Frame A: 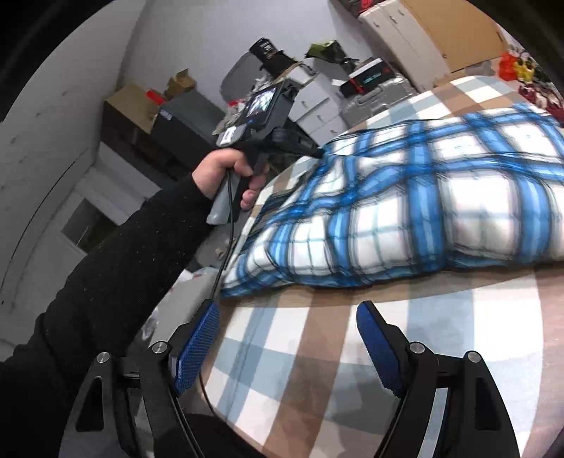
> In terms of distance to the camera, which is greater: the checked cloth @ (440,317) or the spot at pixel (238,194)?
The spot at pixel (238,194)
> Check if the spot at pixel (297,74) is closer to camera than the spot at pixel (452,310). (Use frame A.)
No
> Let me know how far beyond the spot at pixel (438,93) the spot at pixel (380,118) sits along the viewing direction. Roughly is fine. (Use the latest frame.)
4 inches
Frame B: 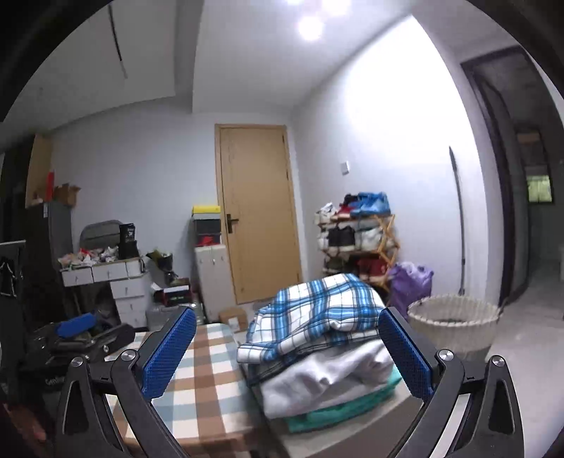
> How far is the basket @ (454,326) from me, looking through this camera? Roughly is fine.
23 inches
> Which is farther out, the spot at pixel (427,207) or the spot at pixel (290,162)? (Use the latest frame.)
The spot at pixel (290,162)
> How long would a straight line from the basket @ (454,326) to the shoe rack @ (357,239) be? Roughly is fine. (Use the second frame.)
34 inches
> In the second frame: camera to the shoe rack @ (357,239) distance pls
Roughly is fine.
53 inches
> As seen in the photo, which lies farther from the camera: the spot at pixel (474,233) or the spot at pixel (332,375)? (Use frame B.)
The spot at pixel (474,233)
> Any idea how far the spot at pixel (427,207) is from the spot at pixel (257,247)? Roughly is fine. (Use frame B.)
70 inches
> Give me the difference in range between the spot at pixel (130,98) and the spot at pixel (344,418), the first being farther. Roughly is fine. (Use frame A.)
52 inches
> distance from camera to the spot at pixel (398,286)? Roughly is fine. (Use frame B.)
43 inches
